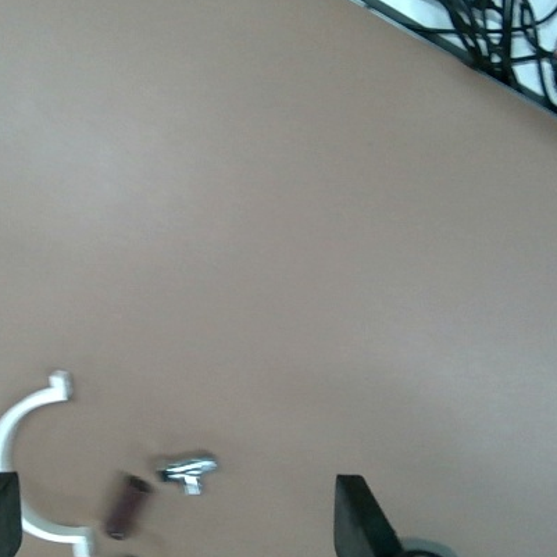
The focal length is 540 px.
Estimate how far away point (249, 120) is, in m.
0.562
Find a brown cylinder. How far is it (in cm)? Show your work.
Location: (134, 493)
Endpoints: (113, 538), (141, 477)
Size in the image = √((141 - 113)² + (538 - 477)²) = 67 px
Actual size ≈ 6.8 cm
Distance = focal length · actual size / size in the image = 540 · 6.8 / 67 = 54.8 cm
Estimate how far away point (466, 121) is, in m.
0.551
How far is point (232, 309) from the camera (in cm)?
57.1
